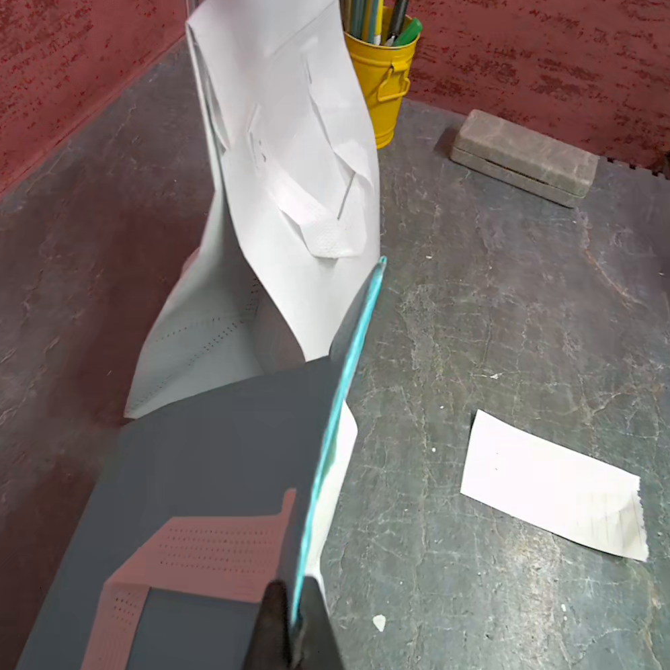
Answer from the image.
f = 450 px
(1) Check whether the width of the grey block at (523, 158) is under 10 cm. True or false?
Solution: True.
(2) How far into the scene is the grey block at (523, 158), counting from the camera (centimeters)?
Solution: 53.3 cm.
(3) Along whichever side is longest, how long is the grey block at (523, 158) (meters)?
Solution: 0.163 m.
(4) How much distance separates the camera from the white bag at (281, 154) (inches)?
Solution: 9.9 in.
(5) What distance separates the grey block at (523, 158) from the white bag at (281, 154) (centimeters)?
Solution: 41.1 cm.
